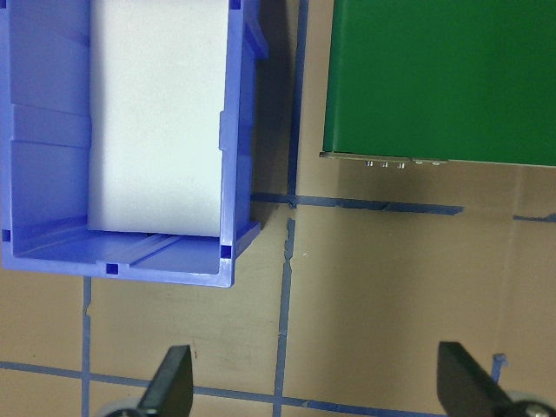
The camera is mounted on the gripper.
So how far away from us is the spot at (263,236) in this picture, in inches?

17.8 inches

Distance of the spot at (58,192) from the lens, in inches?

15.4 inches

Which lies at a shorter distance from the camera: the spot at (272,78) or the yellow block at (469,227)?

Yellow block not visible

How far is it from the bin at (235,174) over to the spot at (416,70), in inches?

7.2 inches

